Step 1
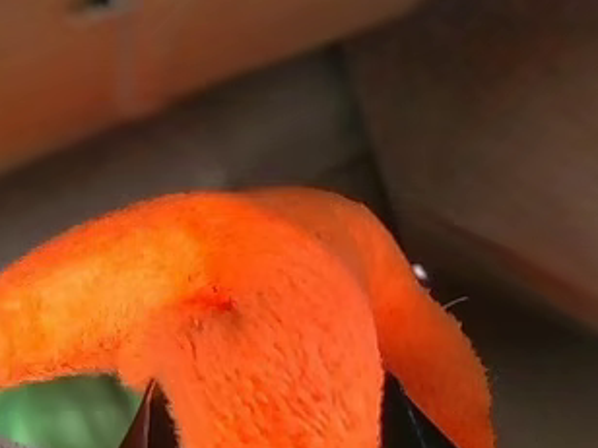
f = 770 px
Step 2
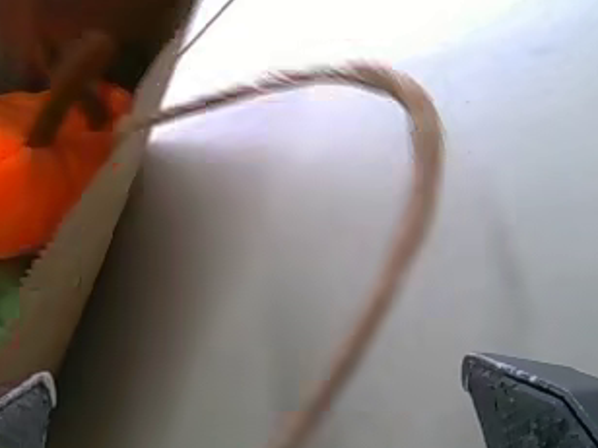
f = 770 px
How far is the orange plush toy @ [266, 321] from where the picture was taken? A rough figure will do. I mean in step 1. 0.07 m
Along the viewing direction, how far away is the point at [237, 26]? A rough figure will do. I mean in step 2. 0.29 m
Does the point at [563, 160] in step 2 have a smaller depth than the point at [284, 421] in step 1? no
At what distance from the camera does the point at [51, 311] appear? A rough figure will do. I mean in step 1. 0.09 m
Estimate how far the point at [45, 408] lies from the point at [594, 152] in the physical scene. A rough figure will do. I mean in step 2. 0.11 m
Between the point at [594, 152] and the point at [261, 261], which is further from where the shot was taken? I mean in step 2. the point at [261, 261]
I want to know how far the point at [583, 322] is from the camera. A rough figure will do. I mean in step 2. 0.14 m
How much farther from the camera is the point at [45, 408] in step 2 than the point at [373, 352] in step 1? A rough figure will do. 0.02 m
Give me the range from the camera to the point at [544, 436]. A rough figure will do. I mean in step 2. 0.08 m
